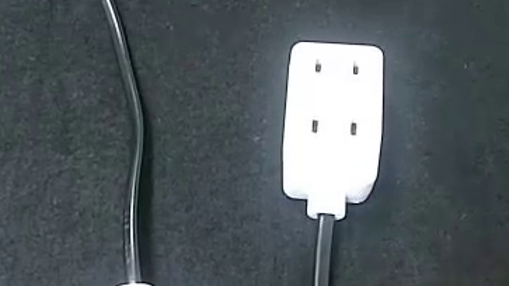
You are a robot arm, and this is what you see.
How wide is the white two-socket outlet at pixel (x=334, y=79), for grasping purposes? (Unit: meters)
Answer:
Around 0.029 m across.
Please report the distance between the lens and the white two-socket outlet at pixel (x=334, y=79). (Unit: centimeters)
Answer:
Looks like 19.6 cm.
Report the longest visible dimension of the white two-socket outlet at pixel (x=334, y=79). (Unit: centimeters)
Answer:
It's 5.3 cm long.
